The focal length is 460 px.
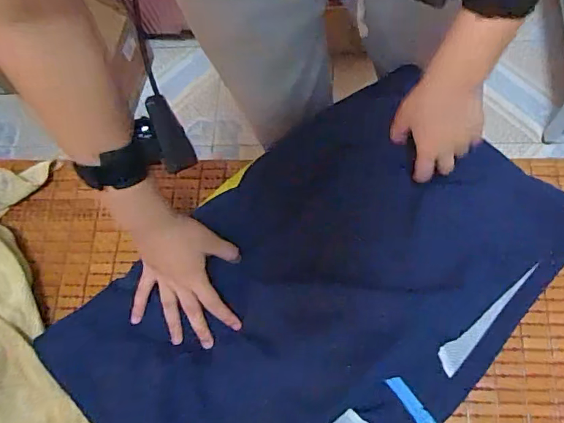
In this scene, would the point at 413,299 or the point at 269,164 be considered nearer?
the point at 413,299

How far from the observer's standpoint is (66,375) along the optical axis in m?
0.51

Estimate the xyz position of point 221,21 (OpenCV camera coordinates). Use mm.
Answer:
(-64, -213, 541)

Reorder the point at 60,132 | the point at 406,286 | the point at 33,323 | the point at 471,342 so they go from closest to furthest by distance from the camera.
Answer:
1. the point at 60,132
2. the point at 471,342
3. the point at 406,286
4. the point at 33,323

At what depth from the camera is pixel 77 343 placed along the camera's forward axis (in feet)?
1.73

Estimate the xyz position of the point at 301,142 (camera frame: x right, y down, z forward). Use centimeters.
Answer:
(2.8, -8.7, 59.6)

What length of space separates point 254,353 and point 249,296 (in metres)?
0.06

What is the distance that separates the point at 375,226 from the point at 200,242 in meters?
0.20

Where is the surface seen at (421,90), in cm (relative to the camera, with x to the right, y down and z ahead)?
(13.8, -11.8, 44.5)

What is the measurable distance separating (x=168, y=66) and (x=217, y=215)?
0.74m

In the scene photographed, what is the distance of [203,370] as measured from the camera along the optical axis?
1.703 feet

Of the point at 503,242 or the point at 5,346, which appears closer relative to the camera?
the point at 503,242

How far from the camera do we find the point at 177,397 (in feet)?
1.66

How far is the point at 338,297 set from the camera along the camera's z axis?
0.53 metres

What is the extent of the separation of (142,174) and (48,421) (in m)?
0.31

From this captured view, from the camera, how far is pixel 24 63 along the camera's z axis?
14.37 inches

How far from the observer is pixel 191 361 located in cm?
52.3

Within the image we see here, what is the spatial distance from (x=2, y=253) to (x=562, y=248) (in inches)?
24.68

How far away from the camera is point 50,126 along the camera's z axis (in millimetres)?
392

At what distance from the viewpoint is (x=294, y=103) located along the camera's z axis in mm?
621

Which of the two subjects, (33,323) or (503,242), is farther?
(33,323)

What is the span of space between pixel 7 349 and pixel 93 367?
4.24 inches

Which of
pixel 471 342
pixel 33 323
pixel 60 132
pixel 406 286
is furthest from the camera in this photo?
pixel 33 323
